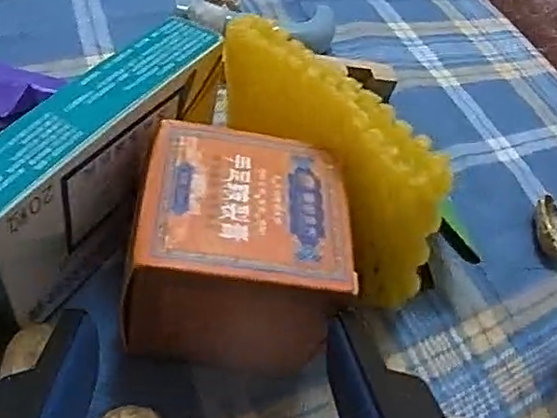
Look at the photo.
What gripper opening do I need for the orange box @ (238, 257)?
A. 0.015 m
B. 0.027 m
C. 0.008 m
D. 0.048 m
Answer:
D.
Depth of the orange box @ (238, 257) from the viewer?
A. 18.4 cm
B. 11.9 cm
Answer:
B.
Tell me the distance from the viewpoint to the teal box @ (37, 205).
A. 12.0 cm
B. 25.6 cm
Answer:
A.
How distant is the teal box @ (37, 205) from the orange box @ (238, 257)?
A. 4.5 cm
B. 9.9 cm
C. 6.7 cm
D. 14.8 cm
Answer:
A.
